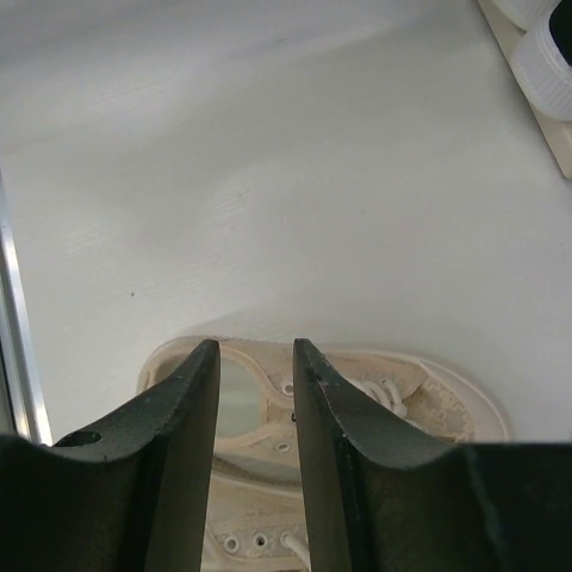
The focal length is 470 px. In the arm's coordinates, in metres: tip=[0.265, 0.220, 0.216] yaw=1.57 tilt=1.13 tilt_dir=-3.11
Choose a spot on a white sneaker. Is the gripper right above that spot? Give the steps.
White sneaker: at (520, 17)
Spot straight below the gripper: (271, 379)
Error right in the picture ≈ 0.187 m
Error up in the picture ≈ 0.267 m
Picture right, in the arm's axes = (cos(yaw), sin(yaw)) = (cos(1.57), sin(1.57)) = (0.001, 1.000)
Picture up, in the arm's axes = (-sin(yaw), cos(yaw)) = (-1.000, 0.001)
Move = error right × picture right + error up × picture up = 0.187 × (0.001, 1.000) + 0.267 × (-1.000, 0.001) = (-0.267, 0.187) m
Goal = tip + move = (0.265, 0.220) + (-0.267, 0.187) = (-0.002, 0.407) m
Distance to move = √((-0.267)² + 0.187²) = 0.326 m
Lined up (within 0.02 m)? 0.326 ≥ 0.02, so no
